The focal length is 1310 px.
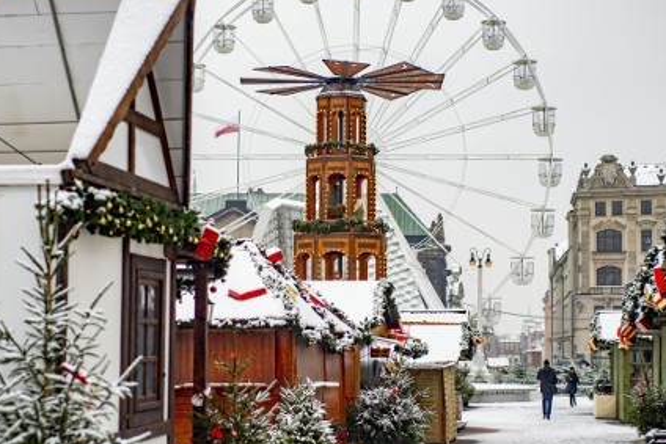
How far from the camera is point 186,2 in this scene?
11.0 meters

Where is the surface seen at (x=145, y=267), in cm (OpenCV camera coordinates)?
(-155, 38, 1083)

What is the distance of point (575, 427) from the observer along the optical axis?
3581cm

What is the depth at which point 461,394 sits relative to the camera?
39.0 metres

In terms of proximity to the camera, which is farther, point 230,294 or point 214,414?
point 230,294

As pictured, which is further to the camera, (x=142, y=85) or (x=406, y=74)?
(x=406, y=74)

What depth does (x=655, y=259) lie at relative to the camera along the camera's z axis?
62.6ft

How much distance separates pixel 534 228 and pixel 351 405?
12.6 meters

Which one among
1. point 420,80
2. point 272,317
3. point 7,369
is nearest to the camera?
point 7,369

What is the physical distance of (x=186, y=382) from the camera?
17757 mm

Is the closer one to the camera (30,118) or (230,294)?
(30,118)

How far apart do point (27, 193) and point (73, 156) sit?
0.41 meters

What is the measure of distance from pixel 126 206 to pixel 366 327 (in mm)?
13805

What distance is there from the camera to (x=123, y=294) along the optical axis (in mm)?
10221

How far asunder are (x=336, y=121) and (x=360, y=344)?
12.5 meters

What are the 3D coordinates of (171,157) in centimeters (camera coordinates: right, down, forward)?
(-144, -58, 1175)

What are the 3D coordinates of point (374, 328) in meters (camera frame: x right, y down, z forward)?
(0.77, 1.99, 24.46)

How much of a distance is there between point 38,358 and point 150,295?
173 inches

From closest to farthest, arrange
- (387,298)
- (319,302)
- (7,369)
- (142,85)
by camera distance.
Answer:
(7,369) → (142,85) → (319,302) → (387,298)

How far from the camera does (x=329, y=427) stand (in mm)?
16635

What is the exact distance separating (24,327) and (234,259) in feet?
31.8

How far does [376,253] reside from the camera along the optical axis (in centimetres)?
3382

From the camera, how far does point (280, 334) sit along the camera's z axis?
18181mm
